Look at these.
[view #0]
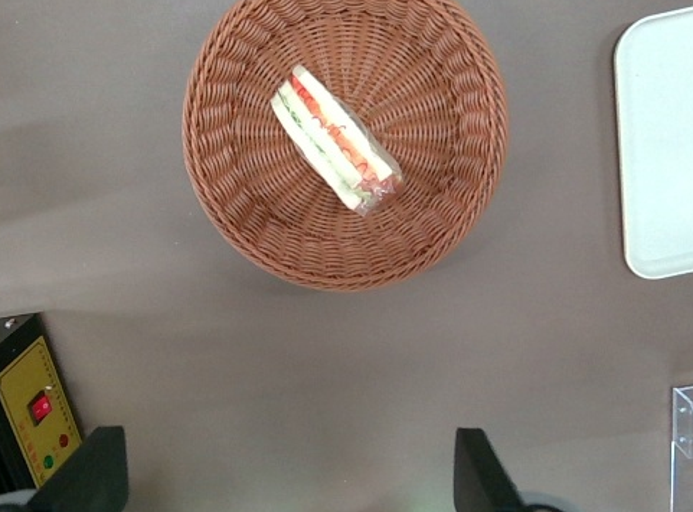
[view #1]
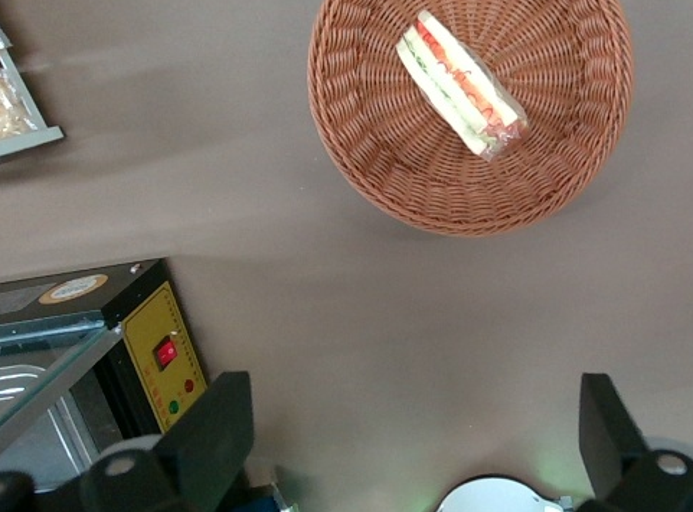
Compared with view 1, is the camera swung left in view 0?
No
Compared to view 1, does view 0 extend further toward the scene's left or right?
Right
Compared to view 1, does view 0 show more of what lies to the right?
Yes
